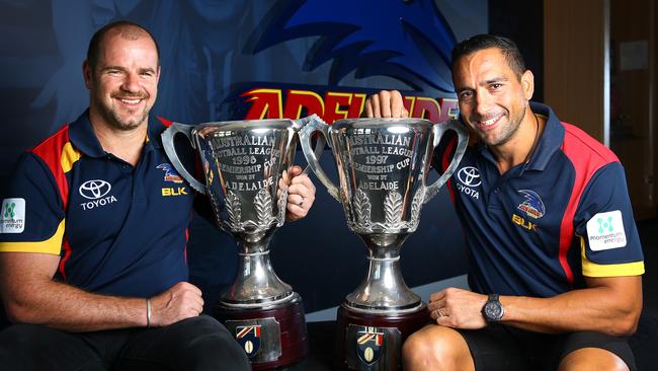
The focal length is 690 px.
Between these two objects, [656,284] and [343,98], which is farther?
[656,284]

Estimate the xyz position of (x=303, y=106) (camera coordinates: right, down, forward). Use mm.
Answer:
(-121, -368, 3252)

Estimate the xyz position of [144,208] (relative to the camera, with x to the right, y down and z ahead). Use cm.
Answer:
(-49, 6, 183)

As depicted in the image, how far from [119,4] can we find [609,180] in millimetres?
1797

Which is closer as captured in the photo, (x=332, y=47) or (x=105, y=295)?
(x=105, y=295)

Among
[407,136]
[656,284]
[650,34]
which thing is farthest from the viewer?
[650,34]

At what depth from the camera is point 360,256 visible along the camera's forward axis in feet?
12.0

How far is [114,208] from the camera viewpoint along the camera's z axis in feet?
5.89

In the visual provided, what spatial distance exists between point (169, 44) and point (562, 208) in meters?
1.69

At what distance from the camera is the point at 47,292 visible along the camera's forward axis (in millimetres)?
1660

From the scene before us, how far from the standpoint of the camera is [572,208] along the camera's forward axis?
1.68m

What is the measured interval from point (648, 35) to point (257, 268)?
5823 millimetres

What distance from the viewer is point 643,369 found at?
1.68 meters

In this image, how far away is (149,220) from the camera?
1.83 meters

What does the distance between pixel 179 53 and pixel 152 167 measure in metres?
1.00

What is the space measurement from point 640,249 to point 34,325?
146cm

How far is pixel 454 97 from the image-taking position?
13.9 feet

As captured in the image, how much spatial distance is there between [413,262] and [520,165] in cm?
225

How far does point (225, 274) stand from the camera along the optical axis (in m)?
2.96

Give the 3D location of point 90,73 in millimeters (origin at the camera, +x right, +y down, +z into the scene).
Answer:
(-642, -301, 1866)

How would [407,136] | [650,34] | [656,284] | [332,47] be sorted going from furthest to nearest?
[650,34] > [656,284] > [332,47] > [407,136]

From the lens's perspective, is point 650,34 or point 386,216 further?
point 650,34

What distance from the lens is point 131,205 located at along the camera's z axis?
1.81 metres
